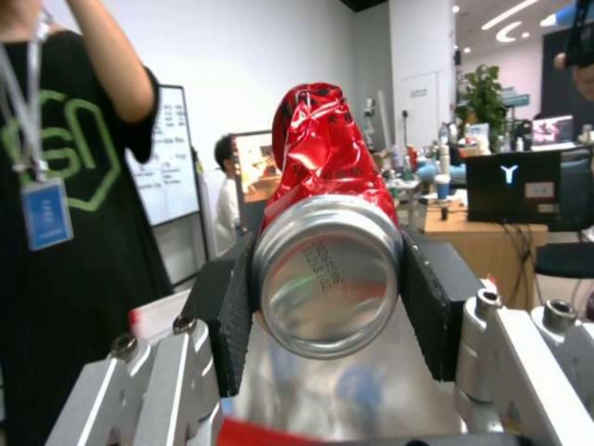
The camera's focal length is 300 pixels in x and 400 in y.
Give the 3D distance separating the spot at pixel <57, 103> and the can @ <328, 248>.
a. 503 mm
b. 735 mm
b.
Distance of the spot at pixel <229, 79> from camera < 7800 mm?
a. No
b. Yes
b.
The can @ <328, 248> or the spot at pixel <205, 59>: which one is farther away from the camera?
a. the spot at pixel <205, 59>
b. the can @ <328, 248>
a.
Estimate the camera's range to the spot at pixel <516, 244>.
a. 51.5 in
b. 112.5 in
a.
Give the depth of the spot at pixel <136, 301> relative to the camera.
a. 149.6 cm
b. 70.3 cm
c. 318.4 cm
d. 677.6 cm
b.
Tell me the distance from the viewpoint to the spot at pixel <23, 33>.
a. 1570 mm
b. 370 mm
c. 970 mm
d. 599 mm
d.
